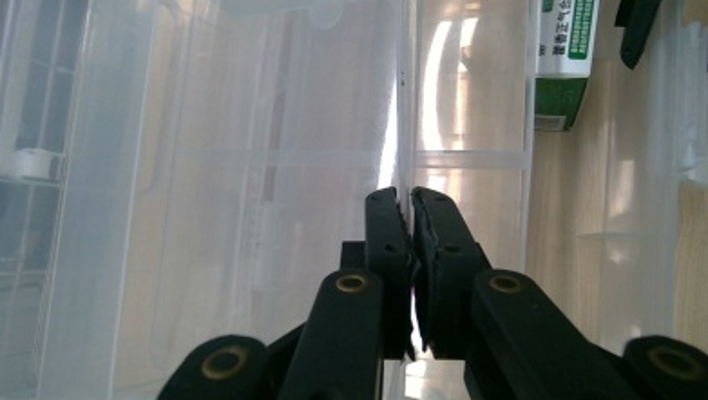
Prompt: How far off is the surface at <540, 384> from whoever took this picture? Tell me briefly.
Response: The surface at <540, 384> lies at roughly 5.0cm from the camera.

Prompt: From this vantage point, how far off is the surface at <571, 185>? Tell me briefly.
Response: The surface at <571, 185> appears at a camera distance of 25.8cm.

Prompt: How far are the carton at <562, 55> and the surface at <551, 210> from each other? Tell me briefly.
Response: From the carton at <562, 55> to the surface at <551, 210> it is 11.7cm.

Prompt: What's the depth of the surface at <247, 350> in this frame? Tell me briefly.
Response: Looking through the camera, the surface at <247, 350> is about 6.0cm away.

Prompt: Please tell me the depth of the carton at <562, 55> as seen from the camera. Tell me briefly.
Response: Looking through the camera, the carton at <562, 55> is about 17.9cm away.

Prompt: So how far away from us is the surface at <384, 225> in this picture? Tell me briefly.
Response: The surface at <384, 225> lies at roughly 9.5cm from the camera.

